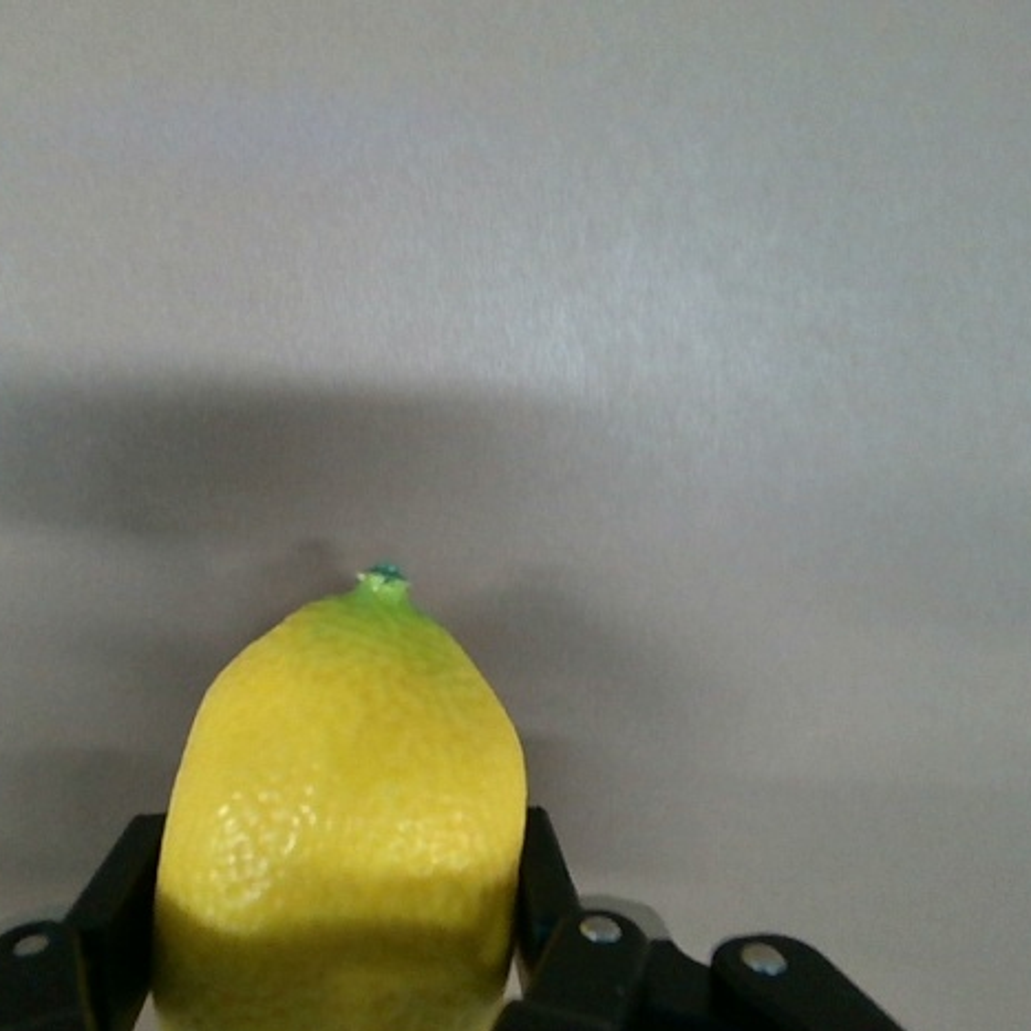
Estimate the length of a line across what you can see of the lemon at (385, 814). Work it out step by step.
True size ≈ 5.5 cm
Edges: (168, 809), (523, 818)
Apparent size = √((523 - 168)² + (818 - 809)²) = 355 px
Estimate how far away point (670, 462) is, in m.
0.175
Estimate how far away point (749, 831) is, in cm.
18.8
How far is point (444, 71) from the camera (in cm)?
16.4
